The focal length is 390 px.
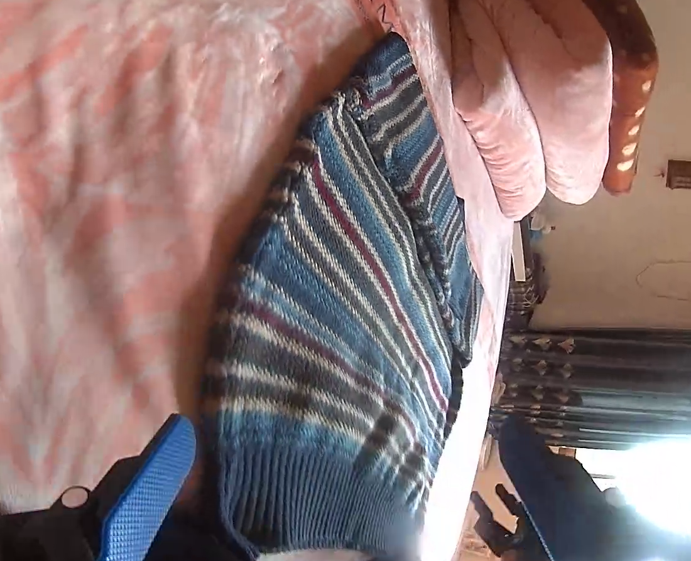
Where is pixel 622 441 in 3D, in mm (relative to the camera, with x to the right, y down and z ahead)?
(2044, 1127, 2119)

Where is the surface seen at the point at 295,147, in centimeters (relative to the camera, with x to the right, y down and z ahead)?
(-3.5, -9.4, 26.0)

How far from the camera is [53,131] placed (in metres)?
0.116

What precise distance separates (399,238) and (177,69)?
11.41 inches

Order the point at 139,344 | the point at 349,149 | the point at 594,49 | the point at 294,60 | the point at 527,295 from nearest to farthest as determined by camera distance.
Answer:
1. the point at 139,344
2. the point at 294,60
3. the point at 349,149
4. the point at 594,49
5. the point at 527,295

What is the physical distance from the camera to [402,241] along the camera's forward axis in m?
0.418

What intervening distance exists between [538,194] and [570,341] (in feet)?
7.765

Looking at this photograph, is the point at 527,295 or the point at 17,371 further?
the point at 527,295

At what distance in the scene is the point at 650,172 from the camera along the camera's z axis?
1663mm

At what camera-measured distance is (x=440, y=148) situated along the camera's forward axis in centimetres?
49.8

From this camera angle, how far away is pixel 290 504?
9.30 inches

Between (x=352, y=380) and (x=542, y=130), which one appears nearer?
(x=352, y=380)

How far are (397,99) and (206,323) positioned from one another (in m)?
0.330

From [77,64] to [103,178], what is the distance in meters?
0.057

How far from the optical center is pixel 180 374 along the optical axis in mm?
178

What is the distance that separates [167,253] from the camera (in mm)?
173

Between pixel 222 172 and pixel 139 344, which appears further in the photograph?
pixel 222 172

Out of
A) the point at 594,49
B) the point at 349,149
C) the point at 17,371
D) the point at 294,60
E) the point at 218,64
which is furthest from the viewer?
the point at 594,49

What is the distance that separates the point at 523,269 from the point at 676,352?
1.770 metres

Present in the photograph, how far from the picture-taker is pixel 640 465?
205.9 cm

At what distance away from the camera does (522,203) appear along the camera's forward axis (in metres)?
0.992

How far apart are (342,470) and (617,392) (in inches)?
118.33

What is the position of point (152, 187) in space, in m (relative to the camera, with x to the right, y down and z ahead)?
(-0.091, -0.046, 0.164)
